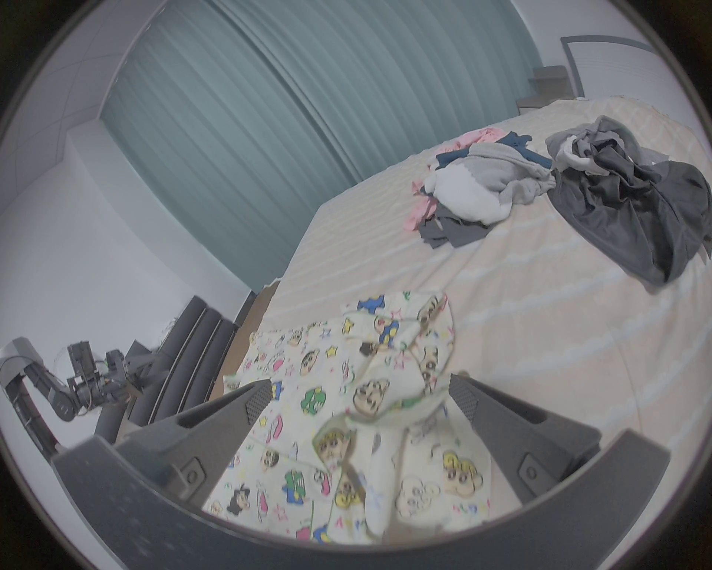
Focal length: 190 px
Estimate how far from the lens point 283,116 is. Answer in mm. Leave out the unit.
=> 964
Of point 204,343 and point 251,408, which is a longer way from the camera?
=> point 204,343
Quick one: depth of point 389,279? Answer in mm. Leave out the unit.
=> 365
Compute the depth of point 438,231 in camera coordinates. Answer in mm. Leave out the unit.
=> 351
